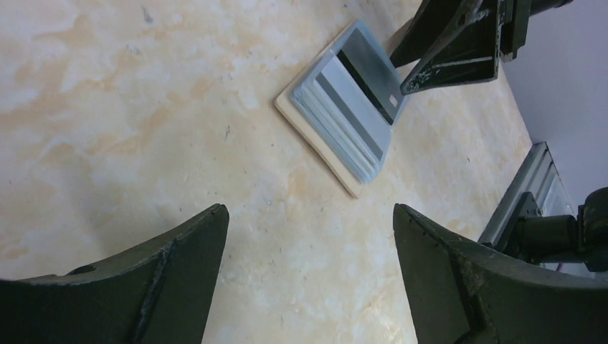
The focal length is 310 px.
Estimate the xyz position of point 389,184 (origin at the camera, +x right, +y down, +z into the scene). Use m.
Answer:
(0.076, 0.012, 0.292)

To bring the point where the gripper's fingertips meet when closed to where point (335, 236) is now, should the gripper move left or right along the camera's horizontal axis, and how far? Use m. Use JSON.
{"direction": "right", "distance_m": 0.020}

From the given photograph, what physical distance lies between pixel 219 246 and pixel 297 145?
4.54 inches

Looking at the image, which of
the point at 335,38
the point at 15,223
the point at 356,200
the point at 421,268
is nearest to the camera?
the point at 421,268

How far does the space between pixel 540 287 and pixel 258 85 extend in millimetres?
202

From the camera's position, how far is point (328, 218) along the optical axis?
23.6 cm

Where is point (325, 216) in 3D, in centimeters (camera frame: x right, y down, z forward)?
(1.3, 3.4, 23.5)

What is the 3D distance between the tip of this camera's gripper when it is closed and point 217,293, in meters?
0.076

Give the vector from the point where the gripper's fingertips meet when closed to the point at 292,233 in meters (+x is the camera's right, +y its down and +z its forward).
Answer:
(-0.012, 0.023, 0.064)

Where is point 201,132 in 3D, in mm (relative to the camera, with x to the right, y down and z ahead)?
(-66, -24, 188)

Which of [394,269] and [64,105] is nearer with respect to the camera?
[64,105]

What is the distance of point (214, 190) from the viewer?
18.5cm

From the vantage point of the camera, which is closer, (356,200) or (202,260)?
(202,260)

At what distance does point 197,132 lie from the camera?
18.6cm

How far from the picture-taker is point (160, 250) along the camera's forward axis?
0.088 m

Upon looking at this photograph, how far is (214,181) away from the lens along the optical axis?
0.613 feet

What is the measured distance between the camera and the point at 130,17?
0.176 meters

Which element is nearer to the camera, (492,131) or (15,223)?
(15,223)

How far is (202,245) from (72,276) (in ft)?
0.160

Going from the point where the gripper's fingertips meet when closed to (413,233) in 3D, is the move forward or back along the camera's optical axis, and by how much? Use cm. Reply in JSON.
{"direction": "back", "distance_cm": 3.2}

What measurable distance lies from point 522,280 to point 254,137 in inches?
6.89

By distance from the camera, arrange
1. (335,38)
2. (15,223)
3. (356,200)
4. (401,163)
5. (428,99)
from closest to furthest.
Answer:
(15,223) → (356,200) → (335,38) → (401,163) → (428,99)

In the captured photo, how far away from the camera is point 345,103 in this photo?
24.8 centimetres

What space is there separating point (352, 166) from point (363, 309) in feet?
0.366

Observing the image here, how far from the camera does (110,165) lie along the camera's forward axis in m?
0.155

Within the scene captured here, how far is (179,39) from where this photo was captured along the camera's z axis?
192 mm

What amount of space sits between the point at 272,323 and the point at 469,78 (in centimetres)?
25.9
